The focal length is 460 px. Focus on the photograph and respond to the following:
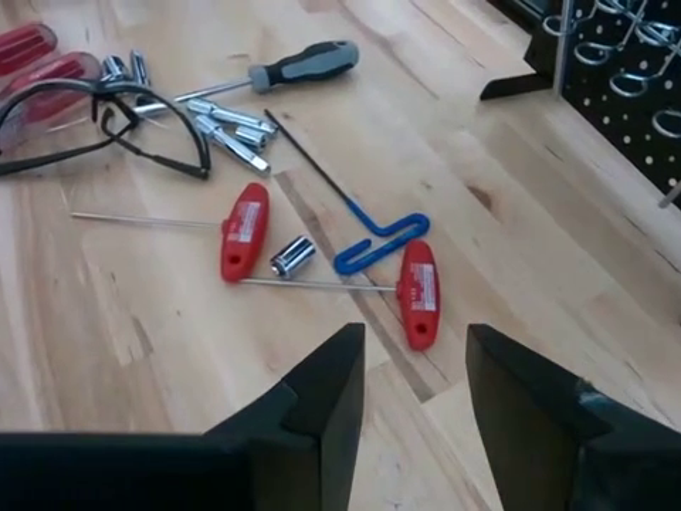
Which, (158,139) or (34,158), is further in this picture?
(158,139)

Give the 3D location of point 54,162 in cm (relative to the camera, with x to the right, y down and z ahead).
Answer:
(-19.6, -6.4, 32.9)

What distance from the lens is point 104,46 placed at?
1.391ft

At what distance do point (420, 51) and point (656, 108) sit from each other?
23.5 centimetres

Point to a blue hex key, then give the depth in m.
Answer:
(379, 242), 0.316 m

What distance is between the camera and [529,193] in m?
0.358

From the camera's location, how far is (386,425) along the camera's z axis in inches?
9.63

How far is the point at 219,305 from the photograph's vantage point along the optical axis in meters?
0.280

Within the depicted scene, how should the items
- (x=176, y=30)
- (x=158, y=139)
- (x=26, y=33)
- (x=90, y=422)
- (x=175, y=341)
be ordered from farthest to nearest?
(x=176, y=30) → (x=26, y=33) → (x=158, y=139) → (x=175, y=341) → (x=90, y=422)

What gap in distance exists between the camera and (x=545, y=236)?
13.10 inches

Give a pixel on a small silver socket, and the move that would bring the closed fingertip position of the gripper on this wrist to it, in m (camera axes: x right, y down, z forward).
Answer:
[292, 256], offset (-0.048, -0.019, 0.182)

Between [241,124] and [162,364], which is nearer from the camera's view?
[162,364]

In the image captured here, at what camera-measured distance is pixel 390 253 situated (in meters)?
0.312

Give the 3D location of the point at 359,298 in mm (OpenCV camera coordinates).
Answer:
(13, 27, 290)

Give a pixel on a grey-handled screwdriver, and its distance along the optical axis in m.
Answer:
(301,64), 0.397 m

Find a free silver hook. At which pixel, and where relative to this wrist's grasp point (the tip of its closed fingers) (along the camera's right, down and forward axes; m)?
(673,125), offset (0.215, -0.110, 0.195)

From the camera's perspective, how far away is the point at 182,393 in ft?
0.814

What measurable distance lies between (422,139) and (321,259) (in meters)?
0.152

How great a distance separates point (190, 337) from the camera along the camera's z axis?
26.7cm

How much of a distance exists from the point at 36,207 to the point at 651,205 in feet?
1.511

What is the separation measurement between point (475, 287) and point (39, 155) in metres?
0.319
